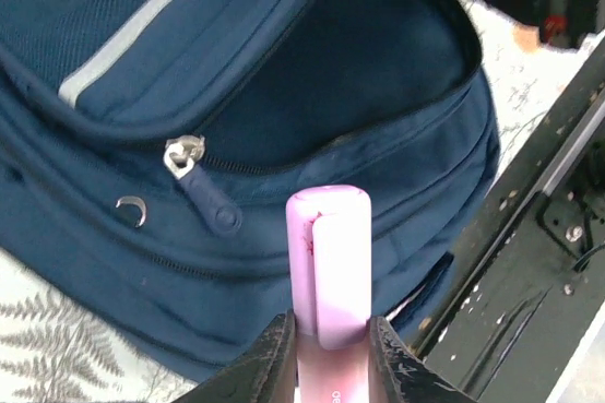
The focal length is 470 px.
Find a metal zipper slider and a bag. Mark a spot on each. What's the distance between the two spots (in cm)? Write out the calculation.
Metal zipper slider: pixel (186, 150), depth ≈ 18.4 cm
Bag: pixel (60, 104), depth ≈ 18.5 cm
Gap across the image ≈ 5.4 cm
Depth gap = 18.5 − 18.4 = 0.1 cm
Straight-line distance = √(gap across the image² + depth gap²) = √(5.4² + 0.1²) = 5.4 cm
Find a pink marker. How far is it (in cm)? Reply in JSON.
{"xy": [327, 210], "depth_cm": 12.6}
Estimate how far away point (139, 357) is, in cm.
33.0
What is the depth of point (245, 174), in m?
0.21
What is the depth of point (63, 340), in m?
0.32
